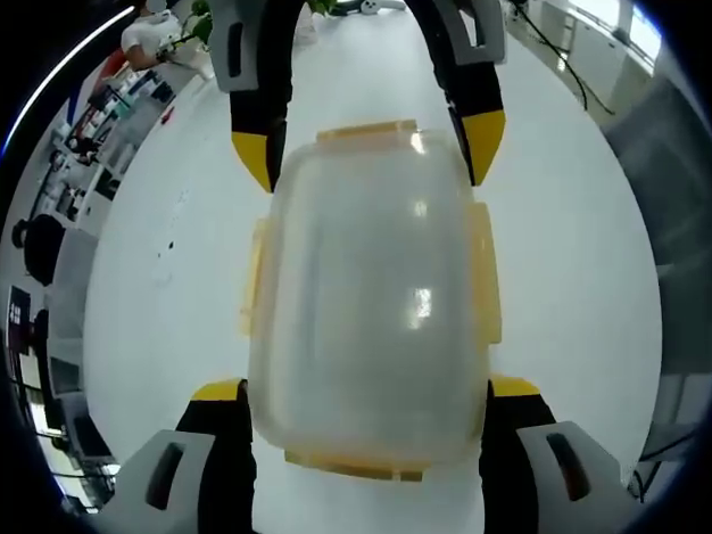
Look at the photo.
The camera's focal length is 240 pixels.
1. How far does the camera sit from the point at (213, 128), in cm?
32.9 cm
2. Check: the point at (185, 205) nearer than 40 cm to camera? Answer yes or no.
yes
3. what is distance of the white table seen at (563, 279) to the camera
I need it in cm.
13.6 cm
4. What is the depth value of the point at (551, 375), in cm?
11.9 cm
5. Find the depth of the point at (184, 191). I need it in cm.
28.4 cm
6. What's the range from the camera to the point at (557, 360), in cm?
12.0 cm
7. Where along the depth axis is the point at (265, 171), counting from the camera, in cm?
11.7 cm
